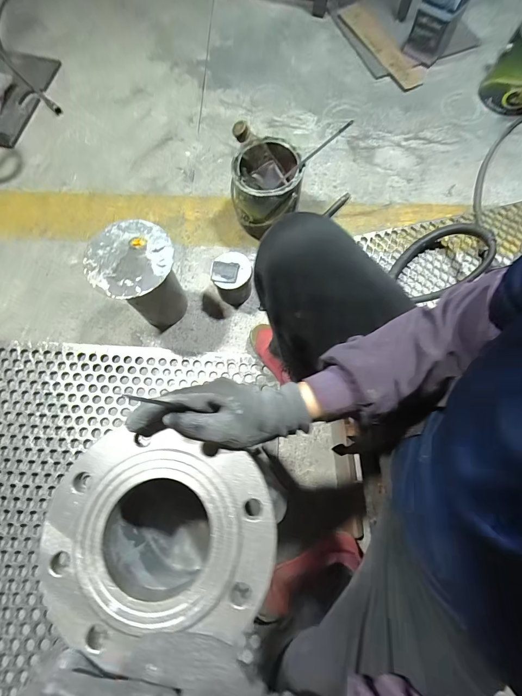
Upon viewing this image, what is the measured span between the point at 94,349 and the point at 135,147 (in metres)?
0.564

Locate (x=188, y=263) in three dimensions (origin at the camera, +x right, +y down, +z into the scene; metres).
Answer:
(-0.180, -0.211, 0.767)

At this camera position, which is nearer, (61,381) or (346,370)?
(346,370)

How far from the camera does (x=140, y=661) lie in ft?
0.804

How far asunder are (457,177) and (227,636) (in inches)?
40.30

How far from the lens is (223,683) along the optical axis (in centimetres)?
23.5

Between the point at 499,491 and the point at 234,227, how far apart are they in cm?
74.3

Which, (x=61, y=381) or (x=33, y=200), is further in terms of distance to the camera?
(x=33, y=200)

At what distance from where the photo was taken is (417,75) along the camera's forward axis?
770 mm

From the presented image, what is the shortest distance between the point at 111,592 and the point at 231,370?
461 millimetres

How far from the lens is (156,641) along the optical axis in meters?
0.251

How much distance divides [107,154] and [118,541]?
94.1 cm

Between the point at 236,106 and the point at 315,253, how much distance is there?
0.772m

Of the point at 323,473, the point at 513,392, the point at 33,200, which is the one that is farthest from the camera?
the point at 33,200

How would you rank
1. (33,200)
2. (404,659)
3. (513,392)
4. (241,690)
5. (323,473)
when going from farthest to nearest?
1. (33,200)
2. (323,473)
3. (404,659)
4. (241,690)
5. (513,392)

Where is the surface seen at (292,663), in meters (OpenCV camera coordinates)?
(0.033, 0.323, 0.315)

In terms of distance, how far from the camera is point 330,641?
1.089 ft

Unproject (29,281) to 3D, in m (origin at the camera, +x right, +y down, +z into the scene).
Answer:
(-0.568, -0.164, 0.756)

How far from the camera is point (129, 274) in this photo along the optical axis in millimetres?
531

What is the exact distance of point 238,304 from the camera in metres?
0.750

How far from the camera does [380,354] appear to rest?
1.011 ft

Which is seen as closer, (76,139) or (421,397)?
(421,397)

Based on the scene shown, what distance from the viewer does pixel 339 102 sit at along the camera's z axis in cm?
79.2
